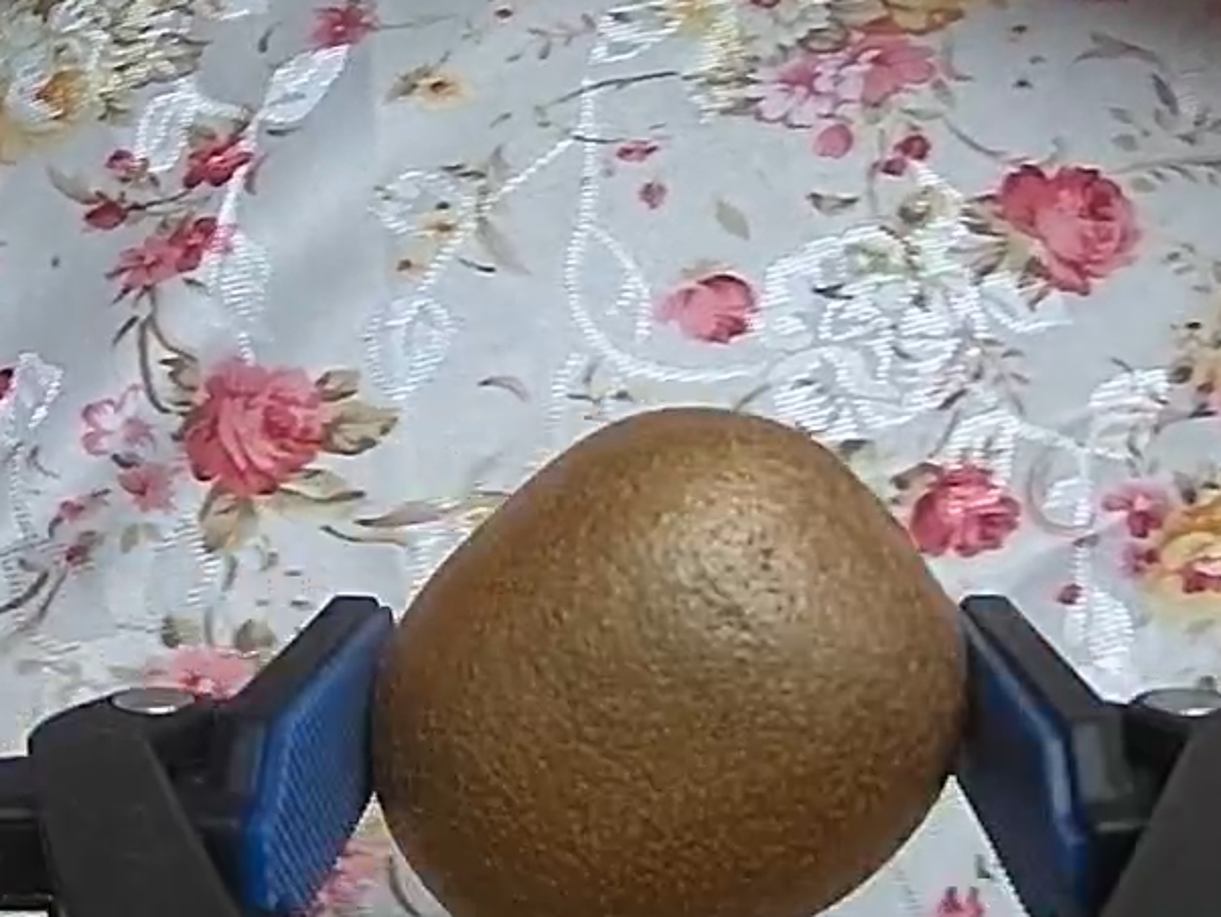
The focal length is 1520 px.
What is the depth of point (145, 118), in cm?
25.2
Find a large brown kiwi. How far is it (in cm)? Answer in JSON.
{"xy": [666, 682], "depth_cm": 11.9}
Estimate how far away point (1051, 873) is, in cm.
10.2
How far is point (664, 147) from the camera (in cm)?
25.5
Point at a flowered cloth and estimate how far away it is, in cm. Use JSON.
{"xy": [59, 175], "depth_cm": 24.7}
